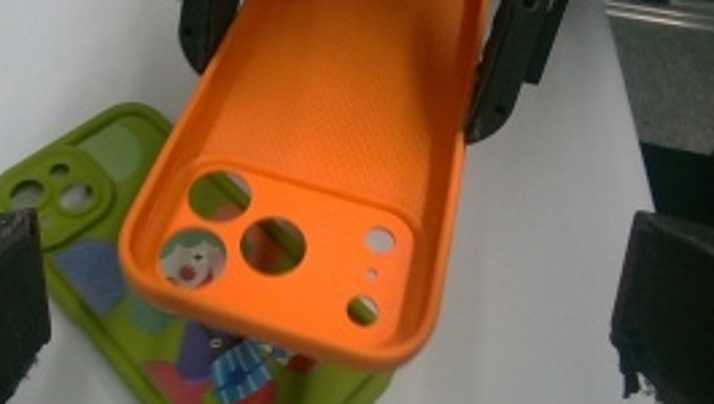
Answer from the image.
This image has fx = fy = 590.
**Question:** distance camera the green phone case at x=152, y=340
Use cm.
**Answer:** The green phone case at x=152, y=340 sits about 18.5 cm away.

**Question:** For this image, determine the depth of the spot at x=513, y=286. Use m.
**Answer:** Somewhere near 0.236 m.

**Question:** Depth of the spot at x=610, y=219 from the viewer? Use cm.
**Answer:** It's about 26.2 cm away.

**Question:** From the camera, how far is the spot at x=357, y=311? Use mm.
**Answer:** 145 mm, roughly.

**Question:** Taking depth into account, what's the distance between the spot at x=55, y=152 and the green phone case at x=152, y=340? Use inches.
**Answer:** I'd say 3.4 in.

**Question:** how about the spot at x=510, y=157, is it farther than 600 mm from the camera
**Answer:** No

